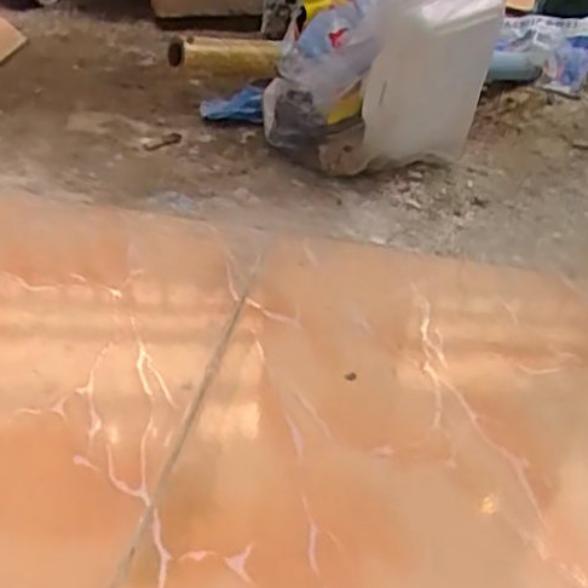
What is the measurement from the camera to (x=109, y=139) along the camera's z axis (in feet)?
2.75

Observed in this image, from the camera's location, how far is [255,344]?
1.931 feet

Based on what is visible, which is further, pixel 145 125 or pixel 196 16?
pixel 196 16

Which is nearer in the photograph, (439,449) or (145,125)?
(439,449)

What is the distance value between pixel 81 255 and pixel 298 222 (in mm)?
198

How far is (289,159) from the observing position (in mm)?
811

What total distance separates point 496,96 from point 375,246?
345 millimetres

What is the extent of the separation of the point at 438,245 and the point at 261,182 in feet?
0.65

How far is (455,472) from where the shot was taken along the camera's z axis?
0.50 metres

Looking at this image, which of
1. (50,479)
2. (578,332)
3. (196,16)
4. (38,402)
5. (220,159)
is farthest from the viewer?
(196,16)

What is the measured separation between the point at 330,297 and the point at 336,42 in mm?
252

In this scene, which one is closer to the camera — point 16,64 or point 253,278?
point 253,278

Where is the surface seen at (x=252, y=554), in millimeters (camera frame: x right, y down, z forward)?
(-24, 153, 452)

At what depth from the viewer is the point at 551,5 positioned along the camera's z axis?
0.99 m

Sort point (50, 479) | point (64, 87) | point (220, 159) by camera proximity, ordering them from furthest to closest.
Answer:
point (64, 87)
point (220, 159)
point (50, 479)

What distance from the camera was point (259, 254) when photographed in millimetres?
685

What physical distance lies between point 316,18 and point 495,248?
0.906 ft

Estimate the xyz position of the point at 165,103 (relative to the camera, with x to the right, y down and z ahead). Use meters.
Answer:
(-0.149, -0.221, 0.909)

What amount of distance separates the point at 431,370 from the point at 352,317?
8.0 centimetres

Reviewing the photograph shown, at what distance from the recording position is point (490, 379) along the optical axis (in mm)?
574

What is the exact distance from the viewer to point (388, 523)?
0.47 meters

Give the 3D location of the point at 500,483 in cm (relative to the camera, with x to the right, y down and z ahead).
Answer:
(13.2, 12.1, 48.6)

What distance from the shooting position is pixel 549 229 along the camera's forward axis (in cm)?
72.1
